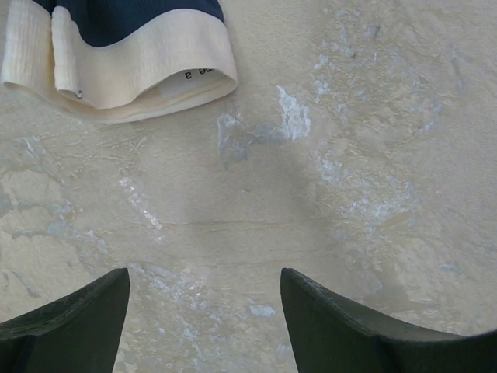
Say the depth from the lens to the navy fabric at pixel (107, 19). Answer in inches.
7.8
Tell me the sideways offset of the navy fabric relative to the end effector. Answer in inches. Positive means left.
2.2
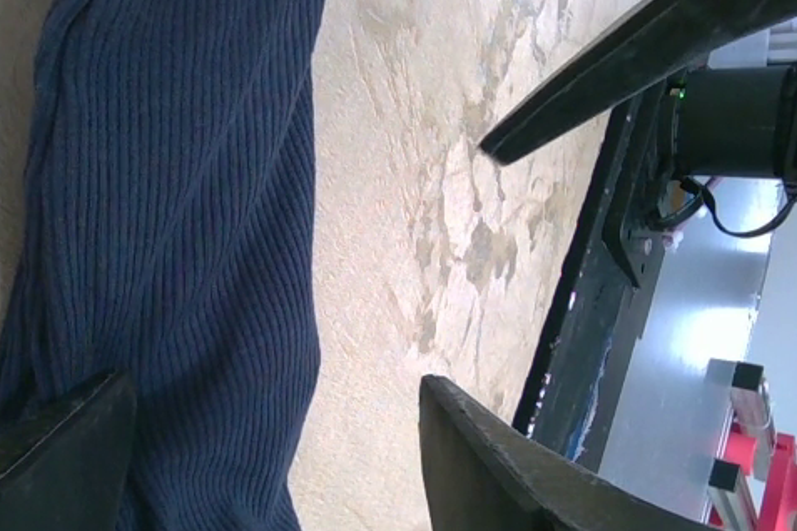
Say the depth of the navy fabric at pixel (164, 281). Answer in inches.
5.7
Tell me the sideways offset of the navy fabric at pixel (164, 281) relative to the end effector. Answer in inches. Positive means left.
0.8
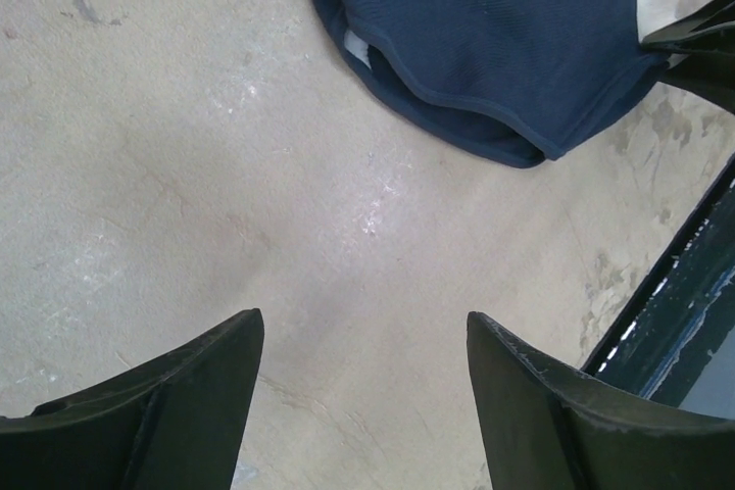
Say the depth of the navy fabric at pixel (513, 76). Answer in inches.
10.0
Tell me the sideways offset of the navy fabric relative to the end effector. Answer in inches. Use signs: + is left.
-3.2
